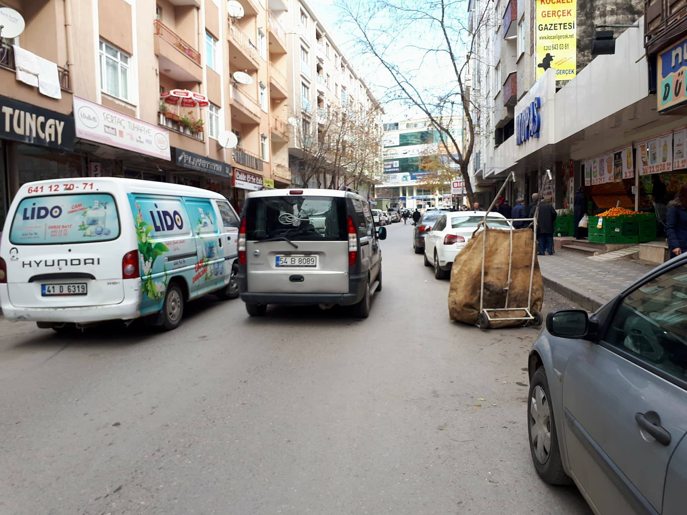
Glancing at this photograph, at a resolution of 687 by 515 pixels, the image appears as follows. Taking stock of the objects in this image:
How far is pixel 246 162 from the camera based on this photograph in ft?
89.0

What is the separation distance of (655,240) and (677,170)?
70.9 inches

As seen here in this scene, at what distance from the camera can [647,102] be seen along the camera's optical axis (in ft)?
34.1

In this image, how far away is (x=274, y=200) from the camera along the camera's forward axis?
7.63 metres

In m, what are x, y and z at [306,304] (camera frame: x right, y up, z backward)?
(-0.52, -0.65, -7.54)

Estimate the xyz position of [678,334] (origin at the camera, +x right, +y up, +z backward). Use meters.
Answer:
(1.26, -0.29, -2.04)

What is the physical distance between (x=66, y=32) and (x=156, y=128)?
3615 millimetres

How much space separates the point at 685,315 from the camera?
2.07 meters

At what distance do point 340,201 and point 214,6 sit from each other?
63.0ft

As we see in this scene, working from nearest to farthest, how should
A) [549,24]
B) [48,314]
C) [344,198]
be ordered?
[48,314] < [344,198] < [549,24]

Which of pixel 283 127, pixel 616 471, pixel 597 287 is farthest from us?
pixel 283 127

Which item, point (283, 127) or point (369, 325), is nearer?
point (369, 325)

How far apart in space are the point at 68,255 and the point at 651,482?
631 cm

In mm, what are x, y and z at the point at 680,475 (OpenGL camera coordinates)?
(1001, -648, -1613)

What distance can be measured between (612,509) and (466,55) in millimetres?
23509

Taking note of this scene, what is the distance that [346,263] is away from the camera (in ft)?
24.6

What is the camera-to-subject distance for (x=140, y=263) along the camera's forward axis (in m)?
6.51

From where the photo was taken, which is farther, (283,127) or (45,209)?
(283,127)

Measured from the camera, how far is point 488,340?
673 centimetres

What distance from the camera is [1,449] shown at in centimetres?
371

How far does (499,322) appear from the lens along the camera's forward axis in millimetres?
7270

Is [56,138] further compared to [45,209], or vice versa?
[56,138]

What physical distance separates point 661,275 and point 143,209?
5984 millimetres
